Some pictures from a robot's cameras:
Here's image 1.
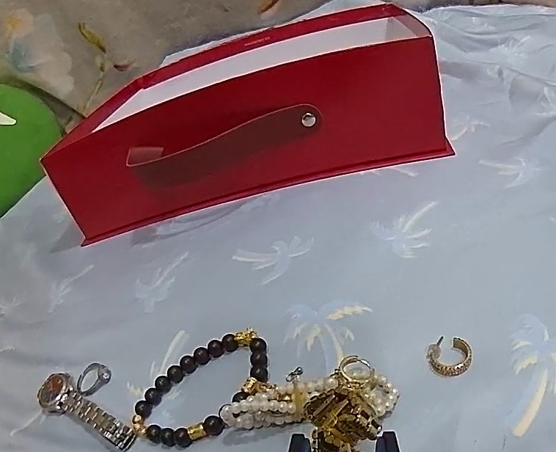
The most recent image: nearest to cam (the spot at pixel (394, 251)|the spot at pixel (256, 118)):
spot at pixel (394, 251)
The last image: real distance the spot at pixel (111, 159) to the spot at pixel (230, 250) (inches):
5.3
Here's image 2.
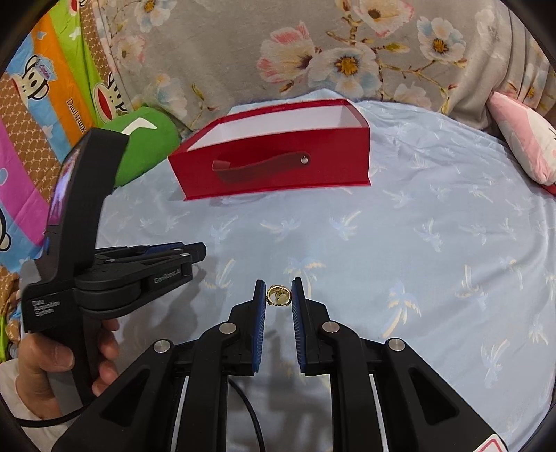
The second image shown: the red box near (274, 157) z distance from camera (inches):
11.6
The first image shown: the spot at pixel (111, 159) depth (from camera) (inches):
13.7
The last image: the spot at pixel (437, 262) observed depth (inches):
7.2
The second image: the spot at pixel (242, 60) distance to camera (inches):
18.7
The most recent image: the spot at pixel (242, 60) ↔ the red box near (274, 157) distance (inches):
17.7
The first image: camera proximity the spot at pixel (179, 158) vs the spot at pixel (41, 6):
spot at pixel (179, 158)
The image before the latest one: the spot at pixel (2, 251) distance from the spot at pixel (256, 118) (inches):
15.0
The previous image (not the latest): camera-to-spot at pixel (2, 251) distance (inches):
19.3
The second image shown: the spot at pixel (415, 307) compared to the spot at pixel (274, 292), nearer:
spot at pixel (274, 292)
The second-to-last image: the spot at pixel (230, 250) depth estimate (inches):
11.7
